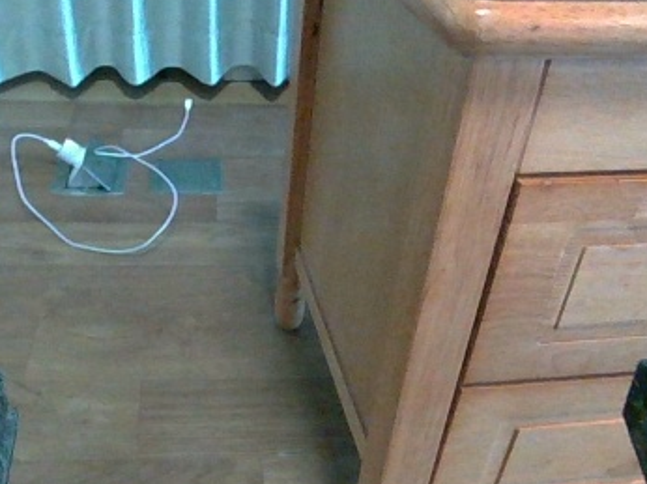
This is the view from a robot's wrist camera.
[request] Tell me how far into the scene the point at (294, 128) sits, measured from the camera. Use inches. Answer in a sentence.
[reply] The estimated depth of the point at (294, 128) from the camera is 30.0in.
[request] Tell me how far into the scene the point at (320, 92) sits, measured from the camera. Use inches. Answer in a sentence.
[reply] The estimated depth of the point at (320, 92) from the camera is 27.5in.
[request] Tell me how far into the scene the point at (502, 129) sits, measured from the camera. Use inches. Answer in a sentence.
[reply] The estimated depth of the point at (502, 129) from the camera is 14.9in.
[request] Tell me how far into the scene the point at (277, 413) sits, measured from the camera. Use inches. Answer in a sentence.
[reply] The estimated depth of the point at (277, 413) from the camera is 32.0in.
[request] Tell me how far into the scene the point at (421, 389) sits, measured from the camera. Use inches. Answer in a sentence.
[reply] The estimated depth of the point at (421, 389) from the camera is 18.8in.
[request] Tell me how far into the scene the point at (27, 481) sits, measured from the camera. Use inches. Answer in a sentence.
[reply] The estimated depth of the point at (27, 481) from the camera is 27.5in.
